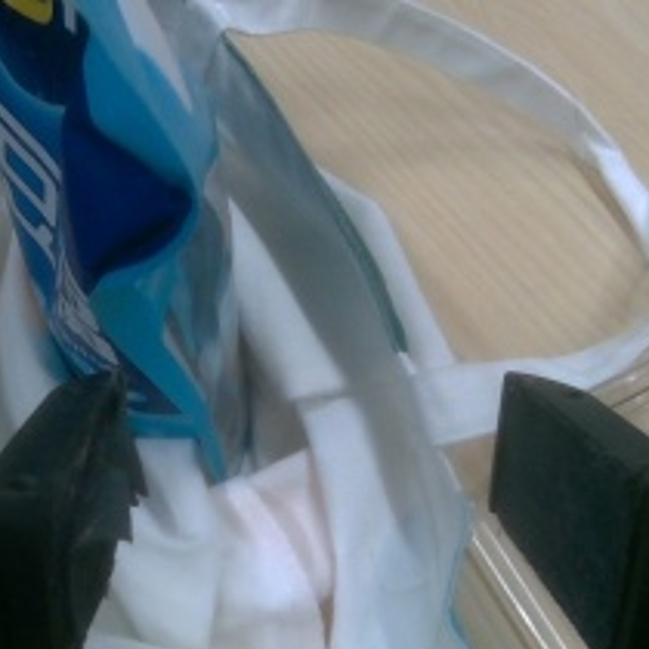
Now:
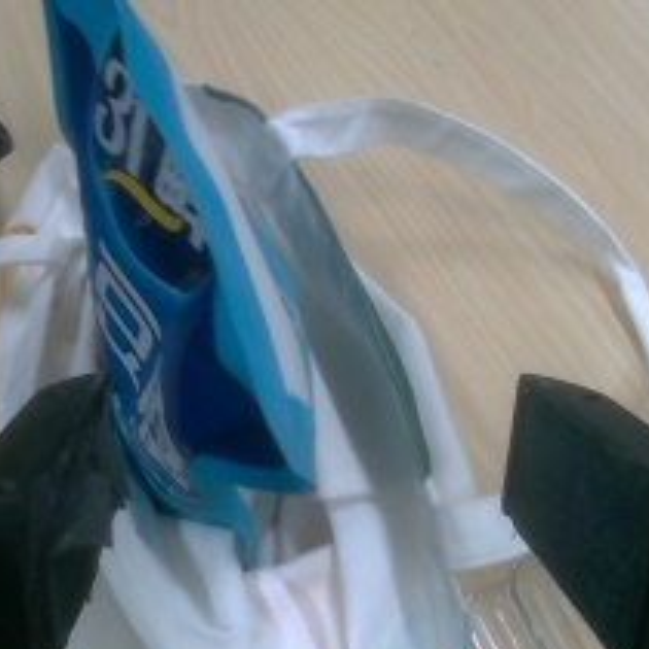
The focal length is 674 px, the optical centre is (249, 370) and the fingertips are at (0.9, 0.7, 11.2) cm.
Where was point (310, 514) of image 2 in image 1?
[283, 420]
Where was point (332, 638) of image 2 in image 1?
[316, 548]
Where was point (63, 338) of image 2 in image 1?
out of view
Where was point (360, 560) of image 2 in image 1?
[340, 461]
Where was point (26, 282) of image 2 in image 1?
out of view
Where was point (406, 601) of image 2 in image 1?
[397, 500]
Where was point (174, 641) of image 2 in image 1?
[133, 562]
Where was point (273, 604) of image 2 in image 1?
[245, 515]
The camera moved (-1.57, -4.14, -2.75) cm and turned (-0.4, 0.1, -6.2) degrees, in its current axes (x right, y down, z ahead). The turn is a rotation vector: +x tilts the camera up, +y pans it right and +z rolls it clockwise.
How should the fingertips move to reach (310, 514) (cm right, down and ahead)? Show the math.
Match in image 1: (283, 420)
Lens distortion: small
Corrected for the turn = (283, 420) rotated by (0.4, -0.1, 6.2) degrees = (276, 419)
Shift in y = 419 − 514 = -95 px
Pixels from centre = 419 − 370 = 49 px
Depth = (focal length × move down − pixels from centre × move ahead) / shift = (674 × (-4.14) − 49 × (-2.75)) / (-95) = (-2790.36 − (-134.75)) / (-95) = -2655.61 / (-95) = 28.0 cm
Right of the camera = (x − centre x) × depth / focal length = (310 − 249) × 28.0 / 674 = 2.5 cm
Down from the camera = (y − centre y) × depth / focal length = (514 − 370) × 28.0 / 674 = 6.0 cm
From the fingertips = (right, down, depth) − fingertips = (2.5, 6.0, 28.0) − (0.9, 0.7, 11.2) = (1.6, 5.3, 16.8) cm
Would closing now pinch that exact spot? no
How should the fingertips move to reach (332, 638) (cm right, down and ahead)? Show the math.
Match in image 1: (316, 548)
Lens distortion: small
Corrected for the turn = (316, 548) rotated by (0.4, -0.1, 6.2) degrees = (295, 549)
Shift in y = 549 − 638 = -89 px
Pixels from centre = 549 − 370 = 179 px
Depth = (focal length × move down − pixels from centre × move ahead) / shift = (674 × (-4.14) − 179 × (-2.75)) / (-89) = (-2790.36 − (-492.25)) / (-89) = -2298.11 / (-89) = 25.8 cm
Right of the camera = (x − centre x) × depth / focal length = (332 − 249) × 25.8 / 674 = 3.2 cm
Down from the camera = (y − centre y) × depth / focal length = (638 − 370) × 25.8 / 674 = 10.3 cm
From the fingertips = (right, down, depth) − fingertips = (3.2, 10.3, 25.8) − (0.9, 0.7, 11.2) = (2.3, 9.6, 14.6) cm
Would closing now pinch that exact spot? no
